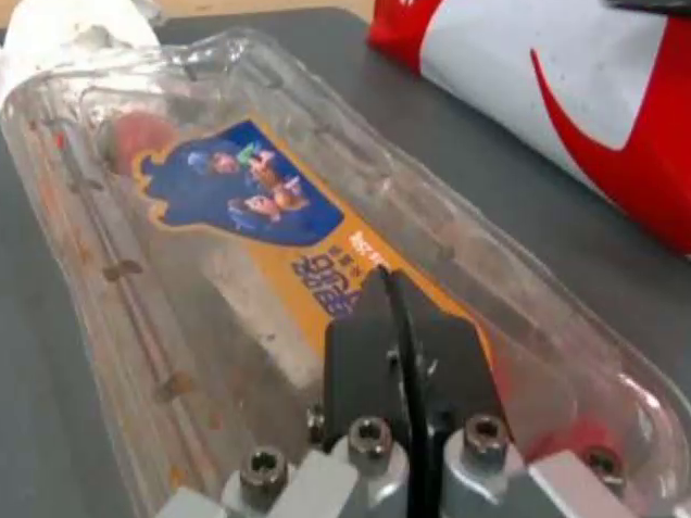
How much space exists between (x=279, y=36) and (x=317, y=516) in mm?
329

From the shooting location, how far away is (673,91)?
19.8 cm

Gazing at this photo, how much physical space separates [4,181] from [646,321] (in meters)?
0.251

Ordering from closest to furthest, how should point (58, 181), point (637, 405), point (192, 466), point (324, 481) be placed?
point (324, 481), point (192, 466), point (637, 405), point (58, 181)

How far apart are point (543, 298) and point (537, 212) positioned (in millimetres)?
49

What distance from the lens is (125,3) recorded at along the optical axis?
283 mm

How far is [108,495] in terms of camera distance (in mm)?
124

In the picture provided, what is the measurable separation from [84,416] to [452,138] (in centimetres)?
21.1

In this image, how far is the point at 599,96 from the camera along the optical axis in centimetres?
22.2

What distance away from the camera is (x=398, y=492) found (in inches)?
3.50

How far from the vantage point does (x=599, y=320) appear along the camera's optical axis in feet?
0.641

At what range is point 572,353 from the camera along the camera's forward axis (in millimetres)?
187

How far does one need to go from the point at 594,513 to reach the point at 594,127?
18.4 centimetres

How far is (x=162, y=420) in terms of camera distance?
14.3 cm

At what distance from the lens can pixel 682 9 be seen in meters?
0.138

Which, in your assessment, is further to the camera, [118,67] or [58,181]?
[118,67]

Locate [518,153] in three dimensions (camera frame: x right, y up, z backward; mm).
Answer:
(92, 42, -283)

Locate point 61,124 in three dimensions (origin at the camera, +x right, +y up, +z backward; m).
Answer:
(-0.123, 0.044, -0.230)

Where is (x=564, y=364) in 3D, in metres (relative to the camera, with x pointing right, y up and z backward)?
(0.076, -0.028, -0.183)

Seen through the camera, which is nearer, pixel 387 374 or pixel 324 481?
pixel 324 481

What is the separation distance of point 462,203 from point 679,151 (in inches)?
3.32

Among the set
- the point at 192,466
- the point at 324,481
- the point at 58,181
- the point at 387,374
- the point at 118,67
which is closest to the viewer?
the point at 324,481

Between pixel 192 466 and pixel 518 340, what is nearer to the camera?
pixel 192 466
